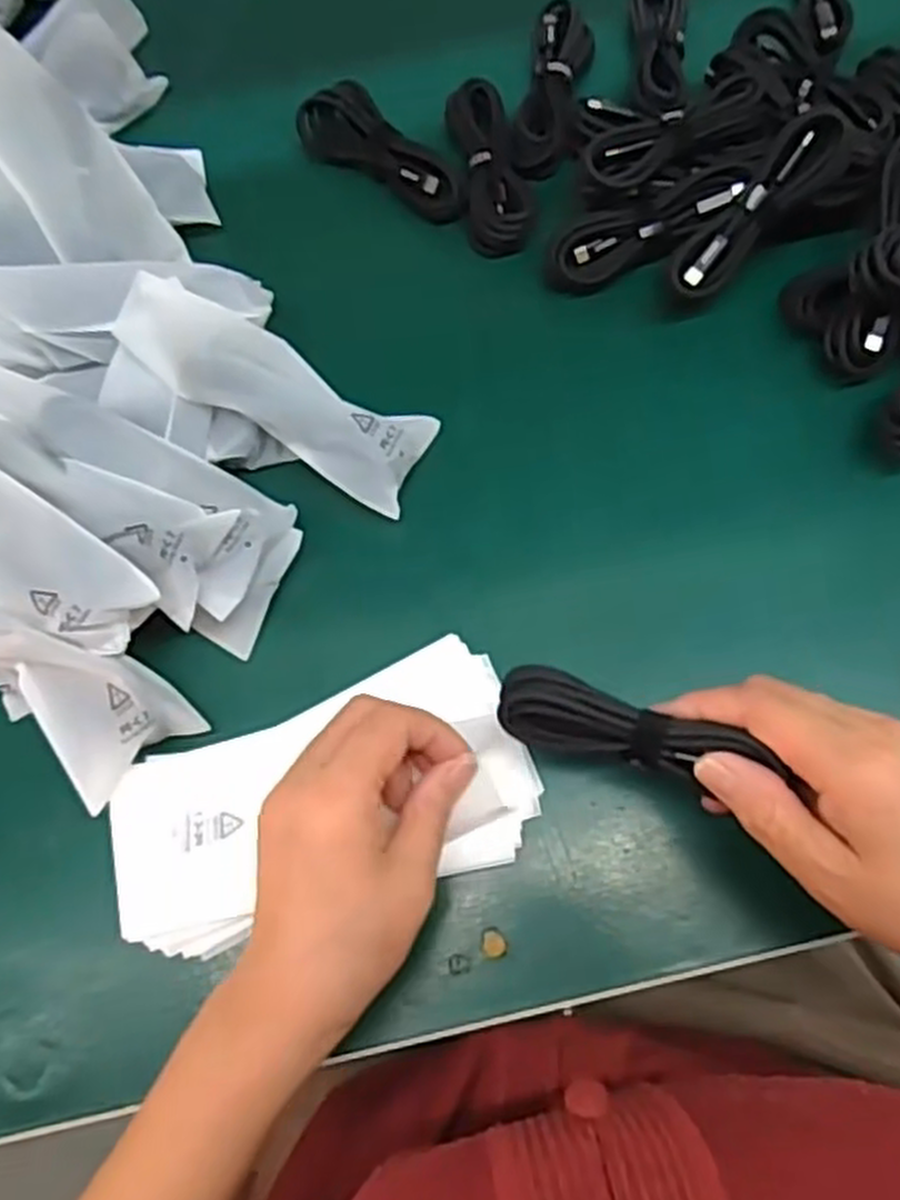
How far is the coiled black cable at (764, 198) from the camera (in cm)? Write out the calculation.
Opposite edges: (843, 120), (670, 295)
Real size ≈ 12.0 cm
Size in pixels = √((843 − 670)² + (295 − 120)²) = 246 px
Focal length ≈ 860 px
Depth = focal length × real size / size in pixels = 860 × 12.0 / 246 = 42.0 cm
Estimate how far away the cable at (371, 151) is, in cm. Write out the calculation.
Opposite edges: (309, 96), (451, 221)
Real size ≈ 10.6 cm
Size in pixels = √((451 − 309)² + (221 − 96)²) = 189 px
Depth = focal length × real size / size in pixels = 860 × 10.6 / 189 = 48.2 cm
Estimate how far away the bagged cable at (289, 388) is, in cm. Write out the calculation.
Opposite edges: (121, 311), (412, 466)
Real size ≈ 15.5 cm
Size in pixels = √((412 − 121)² + (466 − 311)²) = 330 px
Depth = focal length × real size / size in pixels = 860 × 15.5 / 330 = 40.4 cm
